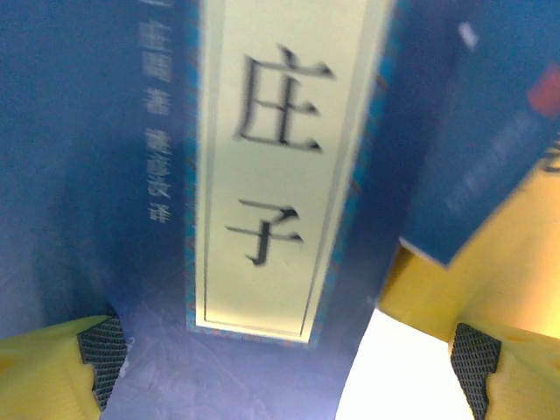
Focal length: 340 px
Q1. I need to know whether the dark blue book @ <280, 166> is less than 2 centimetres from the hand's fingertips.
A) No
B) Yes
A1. A)

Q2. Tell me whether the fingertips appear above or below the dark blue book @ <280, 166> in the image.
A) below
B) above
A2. A)

